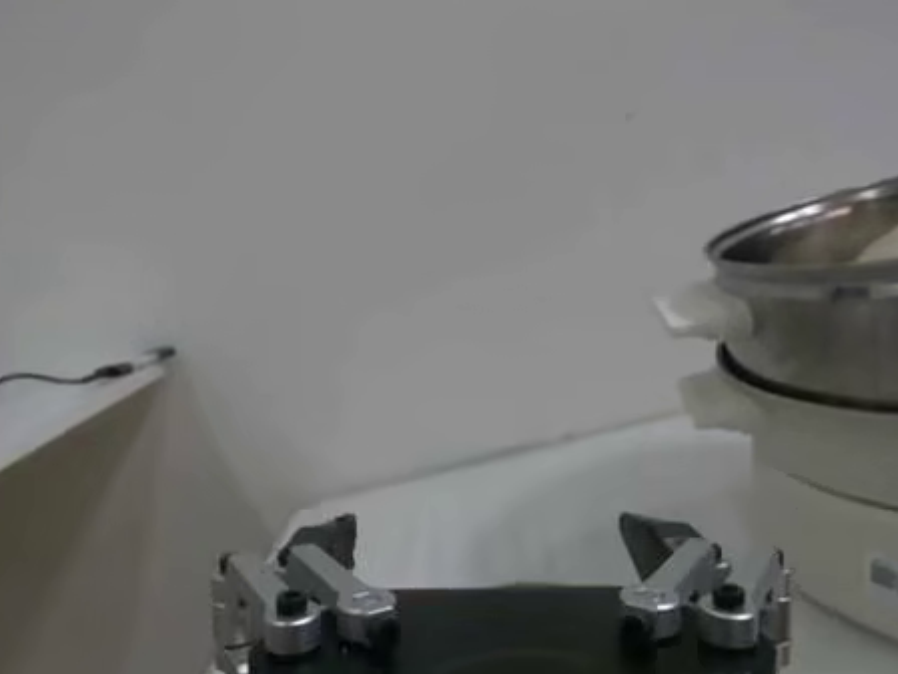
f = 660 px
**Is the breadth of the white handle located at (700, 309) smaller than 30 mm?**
No.

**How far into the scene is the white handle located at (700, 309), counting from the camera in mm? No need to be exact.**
383 mm.

